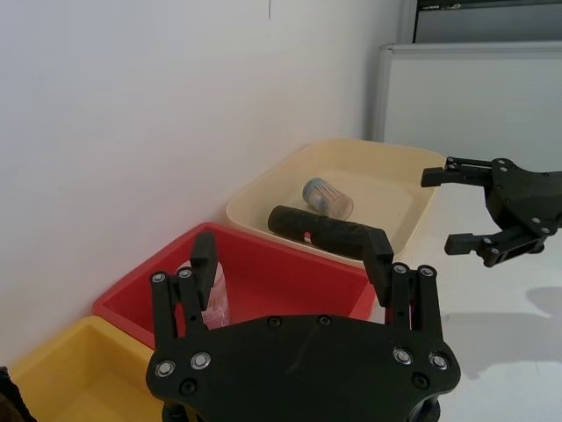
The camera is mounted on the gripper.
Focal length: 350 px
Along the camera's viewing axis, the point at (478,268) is 48.0 centimeters out.
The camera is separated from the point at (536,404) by 31.7 centimeters.
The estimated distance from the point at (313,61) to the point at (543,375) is 57.2 centimeters.
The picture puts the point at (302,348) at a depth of 10.8 centimeters.
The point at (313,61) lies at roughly 64.2 centimeters from the camera.
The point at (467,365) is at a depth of 35.6 centimeters.
